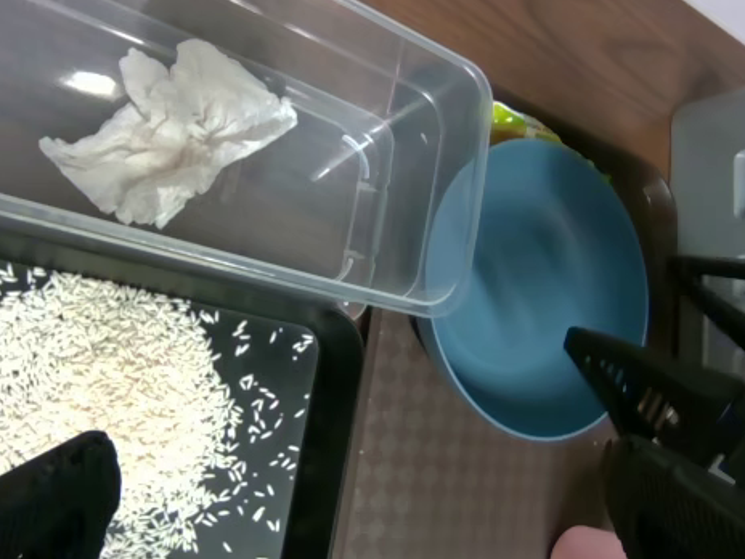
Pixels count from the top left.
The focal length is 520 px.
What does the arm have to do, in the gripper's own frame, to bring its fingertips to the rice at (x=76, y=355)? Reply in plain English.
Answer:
It's 142 millimeters to the left, 77 millimeters down and 145 millimeters forward.
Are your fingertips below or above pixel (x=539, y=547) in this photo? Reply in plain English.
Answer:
The fingertips appear above pixel (x=539, y=547) in the photo.
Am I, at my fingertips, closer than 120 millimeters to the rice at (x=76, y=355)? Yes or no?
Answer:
No.
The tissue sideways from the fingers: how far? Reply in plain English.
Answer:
Estimate: 82 millimeters to the left.
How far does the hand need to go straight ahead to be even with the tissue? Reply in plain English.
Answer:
Approx. 210 millimeters.
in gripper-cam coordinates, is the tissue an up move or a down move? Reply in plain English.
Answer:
Nudge it up.
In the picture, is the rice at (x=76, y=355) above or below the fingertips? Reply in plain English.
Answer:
In the picture, the rice at (x=76, y=355) is above the fingertips.
